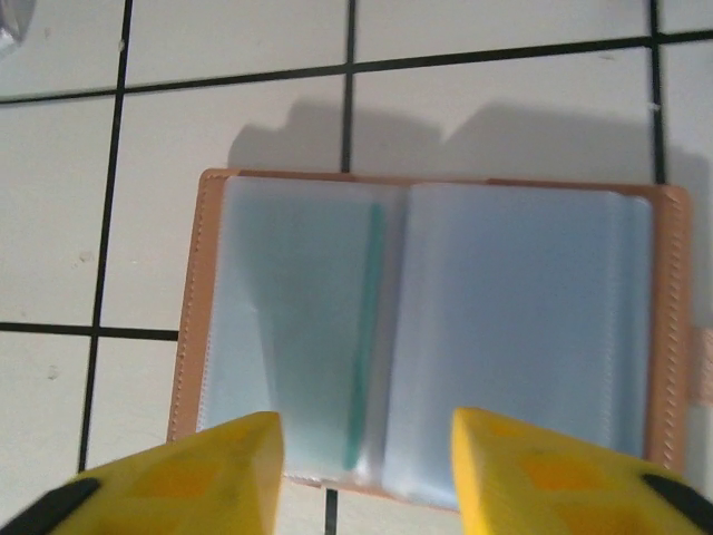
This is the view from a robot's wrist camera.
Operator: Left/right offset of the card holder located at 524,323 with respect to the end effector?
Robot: Something like 4.8 centimeters right.
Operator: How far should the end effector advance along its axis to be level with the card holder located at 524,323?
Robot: The card holder located at 524,323 is 4.2 centimeters ahead.
